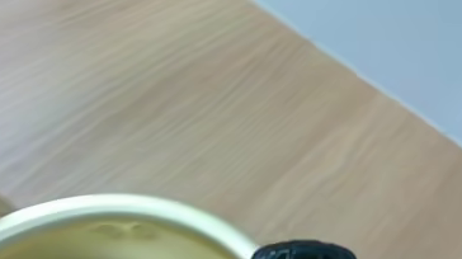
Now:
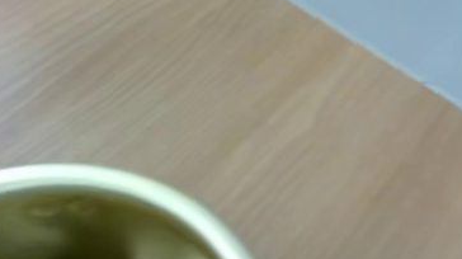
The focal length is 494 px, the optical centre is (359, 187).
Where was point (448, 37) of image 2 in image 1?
out of view
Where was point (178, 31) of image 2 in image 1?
[223, 74]
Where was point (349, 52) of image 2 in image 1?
[377, 101]
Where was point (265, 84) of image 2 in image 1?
[300, 126]
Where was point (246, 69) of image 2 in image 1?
[284, 112]
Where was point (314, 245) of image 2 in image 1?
out of view
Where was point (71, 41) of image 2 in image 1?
[128, 78]
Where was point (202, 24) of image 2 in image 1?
[245, 69]
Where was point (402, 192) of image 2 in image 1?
[423, 233]
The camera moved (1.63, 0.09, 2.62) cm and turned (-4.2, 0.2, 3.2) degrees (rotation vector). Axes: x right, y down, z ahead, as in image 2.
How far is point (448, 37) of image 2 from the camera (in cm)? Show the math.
In image 1: out of view, so can't triangulate
Estimated depth ≈ 32.9 cm
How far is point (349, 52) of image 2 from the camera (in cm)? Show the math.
In image 1: (377, 101)
Lens distortion: small
Without the rotation = (377, 101) rotated by (4.2, -0.2, -3.2) degrees = (370, 62)
Shift in x = 370 - 349 = 21 px
Pixels from centre = 370 - 359 = 11 px
Depth = (focal length * move right - pixels from centre * move ahead) / shift = (494 * 1.63 - 11 * 2.62) / 21 = (805.22 - 28.82) / 21 = 776.4 / 21 = 37.0 cm
